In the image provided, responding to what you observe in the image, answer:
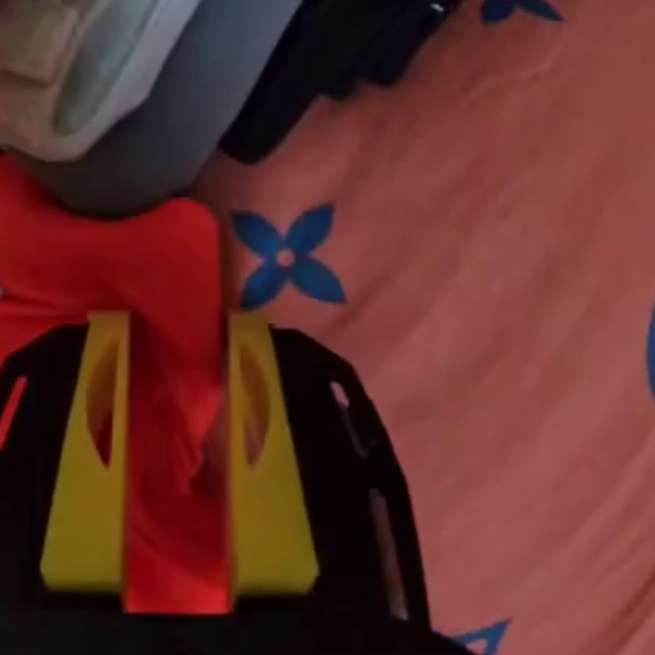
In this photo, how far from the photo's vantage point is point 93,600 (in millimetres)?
51

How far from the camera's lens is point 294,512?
0.236ft

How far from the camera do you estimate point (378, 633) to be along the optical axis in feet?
0.17

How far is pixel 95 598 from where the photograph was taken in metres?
0.05

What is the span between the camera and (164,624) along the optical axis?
0.05 meters

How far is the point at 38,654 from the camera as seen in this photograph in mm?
37

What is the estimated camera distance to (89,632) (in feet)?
0.14

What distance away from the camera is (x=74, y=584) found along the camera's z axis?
5.1 centimetres
